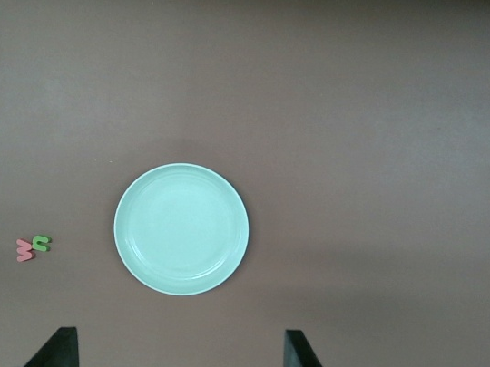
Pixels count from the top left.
Q1. Check whether the width of the blue plate is under 8 cm. Reply YES or NO.
A1. NO

Q2. distance from camera to the blue plate (cm)?
A2. Around 53.7 cm

